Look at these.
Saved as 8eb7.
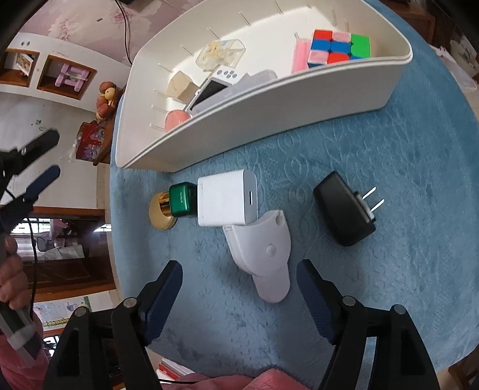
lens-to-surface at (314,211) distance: 0.152 m
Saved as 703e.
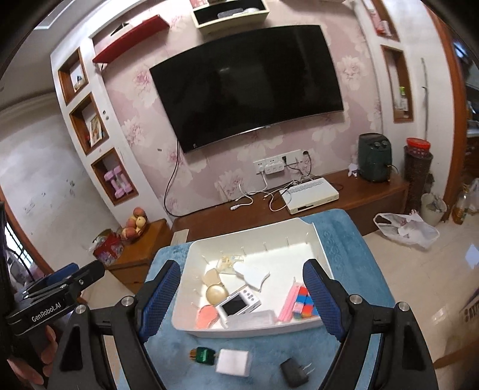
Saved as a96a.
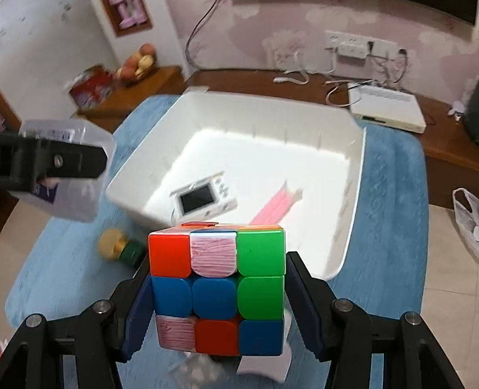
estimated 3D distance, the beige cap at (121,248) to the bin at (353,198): 0.299 m
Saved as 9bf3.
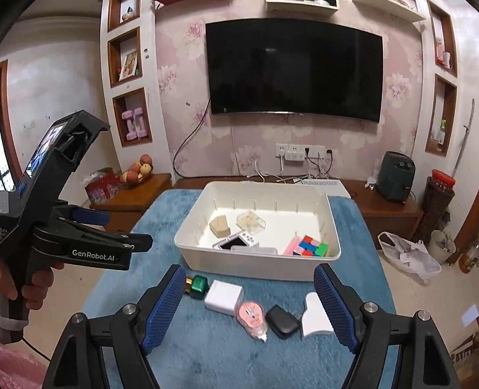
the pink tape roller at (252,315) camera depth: 0.284 m
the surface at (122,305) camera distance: 0.313 m
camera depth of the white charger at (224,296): 0.308 m
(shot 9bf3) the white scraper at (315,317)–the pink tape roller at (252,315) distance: 0.104 m
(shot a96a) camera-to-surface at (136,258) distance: 0.302 m
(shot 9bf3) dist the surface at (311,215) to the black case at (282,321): 0.314 m
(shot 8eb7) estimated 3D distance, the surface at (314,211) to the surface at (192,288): 0.165 m
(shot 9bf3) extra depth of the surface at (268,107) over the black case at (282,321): 0.816 m
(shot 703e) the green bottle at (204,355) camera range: 0.262 m
